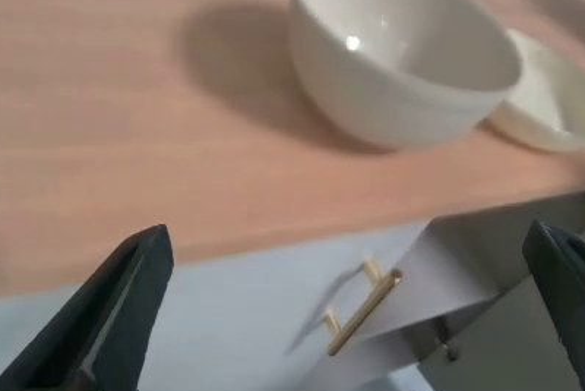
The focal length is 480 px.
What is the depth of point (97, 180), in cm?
21.0
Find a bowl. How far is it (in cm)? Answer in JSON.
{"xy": [407, 56], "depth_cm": 34.4}
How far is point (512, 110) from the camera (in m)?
0.347
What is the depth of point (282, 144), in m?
0.268
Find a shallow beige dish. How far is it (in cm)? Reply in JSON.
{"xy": [537, 123], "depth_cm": 34.5}
